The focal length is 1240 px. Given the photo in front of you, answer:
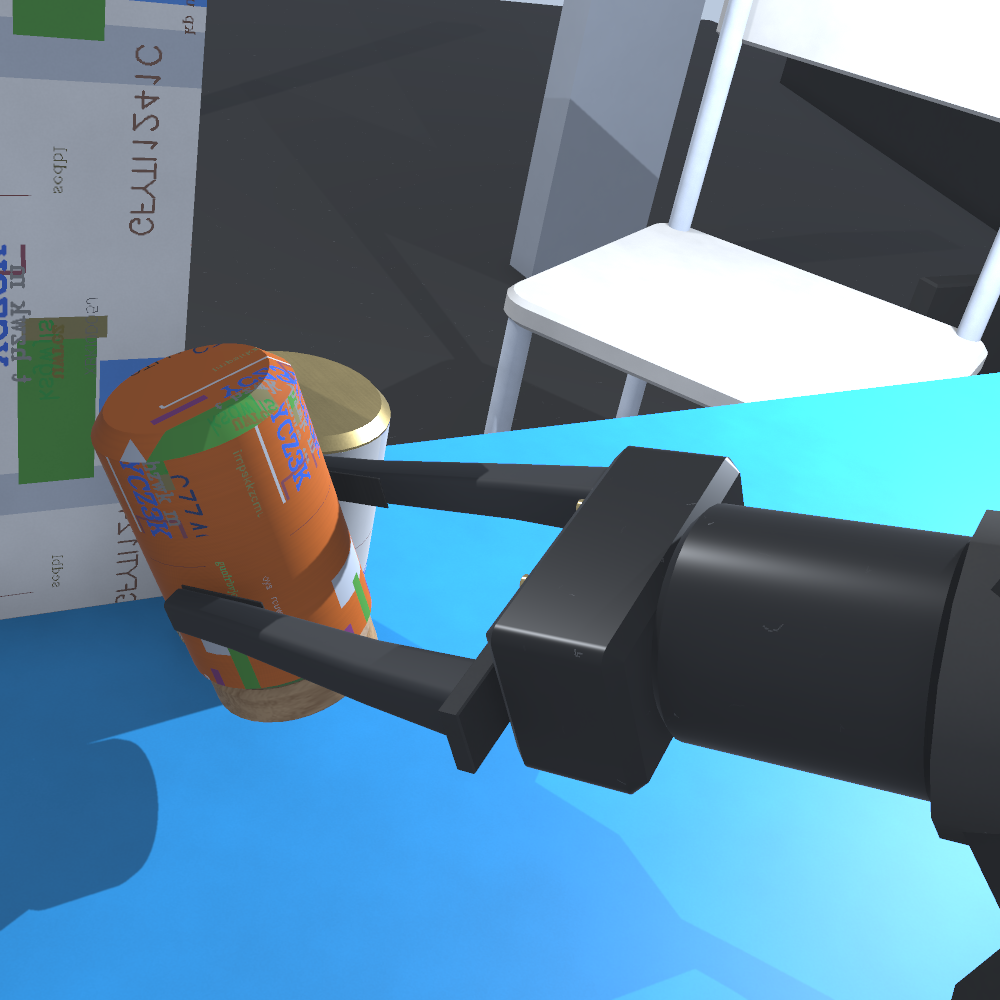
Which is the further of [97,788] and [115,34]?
[97,788]

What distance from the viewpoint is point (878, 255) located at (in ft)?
10.588

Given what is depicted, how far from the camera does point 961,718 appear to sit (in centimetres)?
25.8

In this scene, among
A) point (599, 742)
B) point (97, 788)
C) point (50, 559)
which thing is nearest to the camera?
point (599, 742)

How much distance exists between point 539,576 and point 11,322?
0.221 metres

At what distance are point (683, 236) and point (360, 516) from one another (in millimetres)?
1174

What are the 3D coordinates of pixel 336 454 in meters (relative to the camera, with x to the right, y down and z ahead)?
(-0.057, -0.016, 0.436)

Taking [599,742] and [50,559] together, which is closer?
[599,742]

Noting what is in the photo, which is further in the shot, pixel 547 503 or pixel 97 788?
pixel 97 788

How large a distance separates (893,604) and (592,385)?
196.3 cm

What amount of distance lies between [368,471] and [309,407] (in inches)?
2.03

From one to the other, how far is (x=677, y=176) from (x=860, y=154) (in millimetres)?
1002

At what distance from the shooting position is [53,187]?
1.328 ft

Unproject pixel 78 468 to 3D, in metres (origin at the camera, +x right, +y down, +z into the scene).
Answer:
(-0.158, -0.012, 0.465)

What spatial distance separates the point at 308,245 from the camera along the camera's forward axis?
2532 mm

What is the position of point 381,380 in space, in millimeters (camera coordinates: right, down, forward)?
(-199, -200, 2082)

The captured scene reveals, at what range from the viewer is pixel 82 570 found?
0.491 meters

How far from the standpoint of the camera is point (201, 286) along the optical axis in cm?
226.3

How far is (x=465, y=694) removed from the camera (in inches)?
12.09

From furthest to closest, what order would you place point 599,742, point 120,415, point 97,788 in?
point 97,788, point 120,415, point 599,742

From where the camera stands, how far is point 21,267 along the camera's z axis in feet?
1.358

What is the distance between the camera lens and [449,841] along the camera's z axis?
0.433 meters
